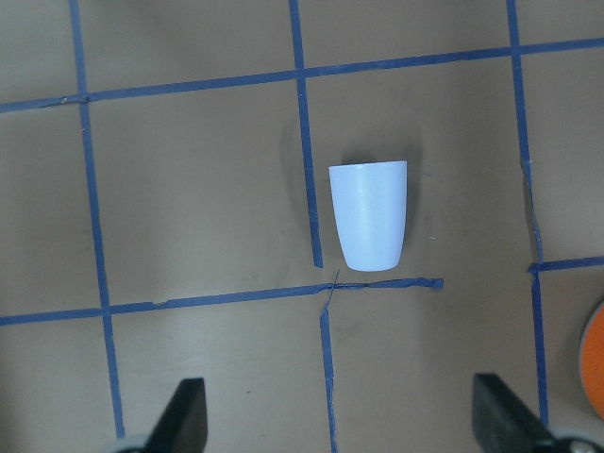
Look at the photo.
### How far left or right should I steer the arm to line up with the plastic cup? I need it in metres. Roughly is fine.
right 0.05 metres

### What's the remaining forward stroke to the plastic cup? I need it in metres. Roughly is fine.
0.27 metres

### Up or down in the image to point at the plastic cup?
up

